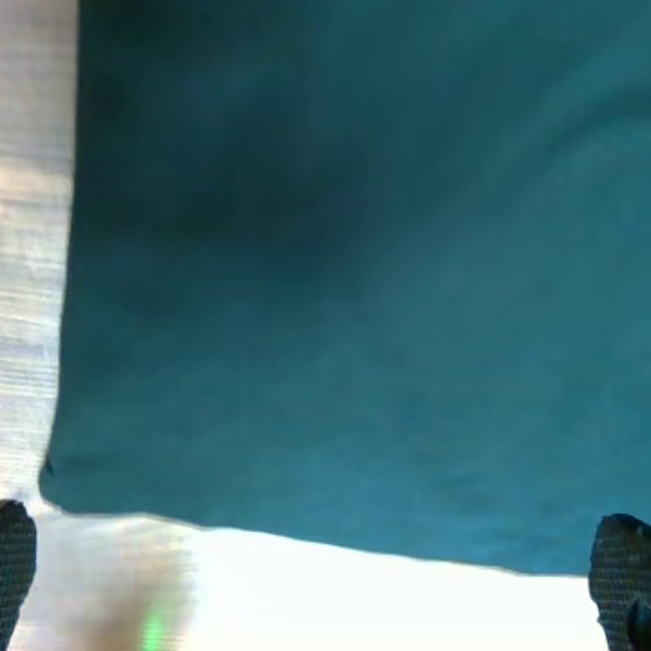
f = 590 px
Is the dark fabric at (x=481, y=292) within a radius of 14in around the gripper fingertips?
Yes.
